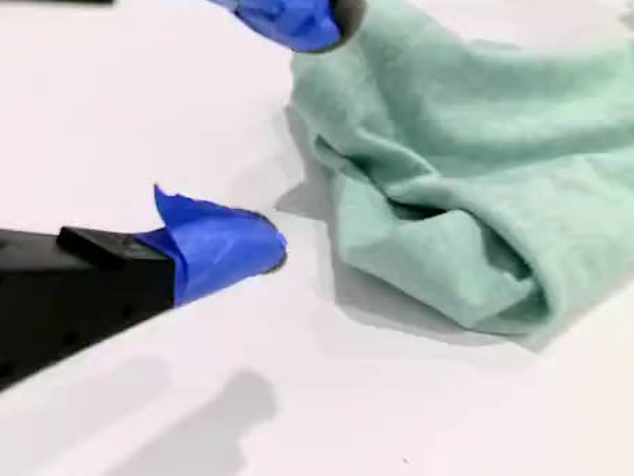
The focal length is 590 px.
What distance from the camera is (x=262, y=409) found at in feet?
0.472

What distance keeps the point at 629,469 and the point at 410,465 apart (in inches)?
1.79

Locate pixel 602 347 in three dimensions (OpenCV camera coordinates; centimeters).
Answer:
(7.4, 3.1, 15.3)

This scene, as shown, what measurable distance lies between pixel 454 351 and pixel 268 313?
5.3 cm

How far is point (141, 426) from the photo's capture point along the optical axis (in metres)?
0.143

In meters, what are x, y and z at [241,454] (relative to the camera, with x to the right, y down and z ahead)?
(-0.016, 0.053, 0.134)

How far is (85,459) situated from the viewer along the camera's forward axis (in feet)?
0.447

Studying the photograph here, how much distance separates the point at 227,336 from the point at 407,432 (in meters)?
0.057

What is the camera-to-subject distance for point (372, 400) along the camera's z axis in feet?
0.473

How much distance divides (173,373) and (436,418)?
6.7 centimetres

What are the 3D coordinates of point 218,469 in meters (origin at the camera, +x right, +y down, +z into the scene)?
(-0.021, 0.055, 0.132)

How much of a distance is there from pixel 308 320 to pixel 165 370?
0.040 m

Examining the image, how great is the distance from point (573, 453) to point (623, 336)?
0.141 feet

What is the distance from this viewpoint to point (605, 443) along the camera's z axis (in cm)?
13.1

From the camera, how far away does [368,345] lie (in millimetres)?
159

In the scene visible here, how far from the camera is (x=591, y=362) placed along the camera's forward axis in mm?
149

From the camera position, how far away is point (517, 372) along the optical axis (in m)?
0.148

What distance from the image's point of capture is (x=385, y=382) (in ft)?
0.486
